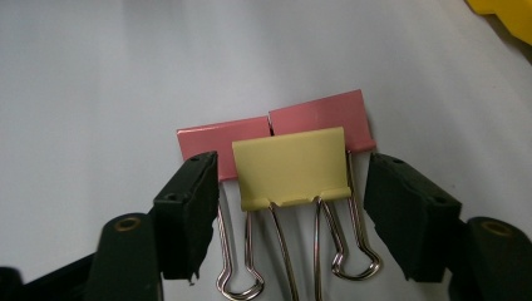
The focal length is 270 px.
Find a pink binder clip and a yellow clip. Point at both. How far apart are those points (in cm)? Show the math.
Pink binder clip: at (211, 137), depth ≈ 11.8 cm
Yellow clip: at (290, 166), depth ≈ 10.0 cm
Offset in the image plane ≈ 3.4 cm
Depth offset = 11.8 − 10.0 = 1.8 cm
Total distance = √(offset in the image plane² + depth offset²) = √(3.4² + 1.8²) = 3.8 cm
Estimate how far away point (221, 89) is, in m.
0.149
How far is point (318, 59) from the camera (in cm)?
15.0
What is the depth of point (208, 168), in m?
0.083
